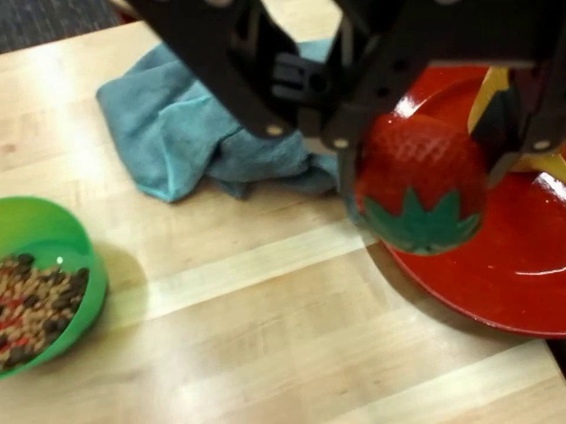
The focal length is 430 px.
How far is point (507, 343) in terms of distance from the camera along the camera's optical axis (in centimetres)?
29.9

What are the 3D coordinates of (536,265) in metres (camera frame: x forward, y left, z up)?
(0.311, -0.191, -0.040)

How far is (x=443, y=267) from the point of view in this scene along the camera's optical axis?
0.306 metres

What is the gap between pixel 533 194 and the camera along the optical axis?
1.097ft

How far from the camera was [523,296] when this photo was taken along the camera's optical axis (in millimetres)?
294

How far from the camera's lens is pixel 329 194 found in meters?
0.363

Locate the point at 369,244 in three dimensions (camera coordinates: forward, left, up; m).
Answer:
(0.340, -0.069, -0.026)

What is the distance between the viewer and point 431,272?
303 mm

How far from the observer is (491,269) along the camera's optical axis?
310 mm

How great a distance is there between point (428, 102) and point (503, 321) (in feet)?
0.604

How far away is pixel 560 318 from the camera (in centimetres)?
28.0

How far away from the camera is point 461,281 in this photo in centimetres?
30.1

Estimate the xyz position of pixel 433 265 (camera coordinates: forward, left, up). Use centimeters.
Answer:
(30.7, -11.0, -3.9)
